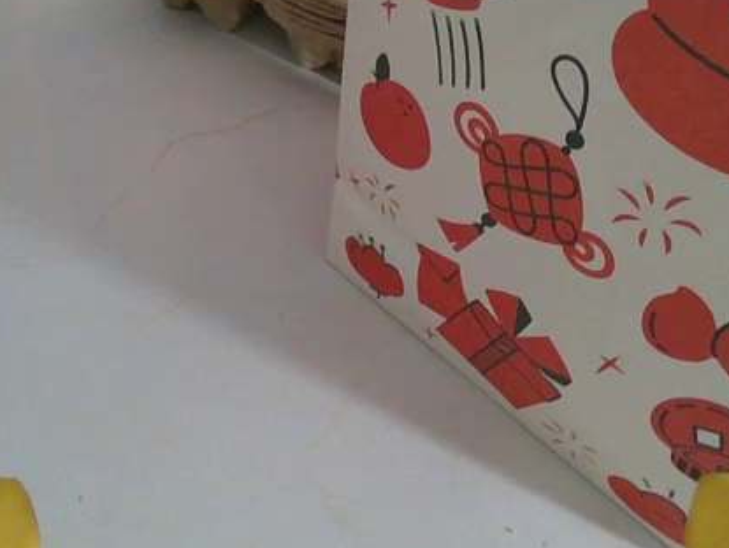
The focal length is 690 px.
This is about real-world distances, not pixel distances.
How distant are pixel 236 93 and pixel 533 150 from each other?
25.2cm

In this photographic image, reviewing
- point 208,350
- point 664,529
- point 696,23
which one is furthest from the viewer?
point 208,350

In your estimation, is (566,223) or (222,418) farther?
(222,418)

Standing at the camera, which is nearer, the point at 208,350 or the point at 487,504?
the point at 487,504

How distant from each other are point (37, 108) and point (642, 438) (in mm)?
345

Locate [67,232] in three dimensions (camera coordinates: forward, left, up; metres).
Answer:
(0.326, 0.142, 0.020)

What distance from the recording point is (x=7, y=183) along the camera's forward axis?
0.34 metres

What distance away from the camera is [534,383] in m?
0.26

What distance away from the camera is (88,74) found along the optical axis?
401mm

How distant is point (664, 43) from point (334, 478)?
191mm

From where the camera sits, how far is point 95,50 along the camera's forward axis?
1.364ft

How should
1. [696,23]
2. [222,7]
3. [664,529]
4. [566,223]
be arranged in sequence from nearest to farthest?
1. [696,23]
2. [566,223]
3. [664,529]
4. [222,7]

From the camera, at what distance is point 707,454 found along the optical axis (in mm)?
221

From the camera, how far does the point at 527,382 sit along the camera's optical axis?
0.26 meters

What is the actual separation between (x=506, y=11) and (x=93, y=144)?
261mm

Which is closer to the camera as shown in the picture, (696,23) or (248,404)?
(696,23)

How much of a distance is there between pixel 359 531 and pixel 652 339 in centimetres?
12.6

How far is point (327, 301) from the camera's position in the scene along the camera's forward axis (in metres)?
0.32

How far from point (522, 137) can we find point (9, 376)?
0.22m

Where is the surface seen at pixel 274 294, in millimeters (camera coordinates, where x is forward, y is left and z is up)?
(319, 41, -9)

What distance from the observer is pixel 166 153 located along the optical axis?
36.7cm

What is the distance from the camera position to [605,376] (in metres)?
0.23

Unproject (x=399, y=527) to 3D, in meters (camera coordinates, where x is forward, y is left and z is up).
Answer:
(0.260, -0.013, -0.094)
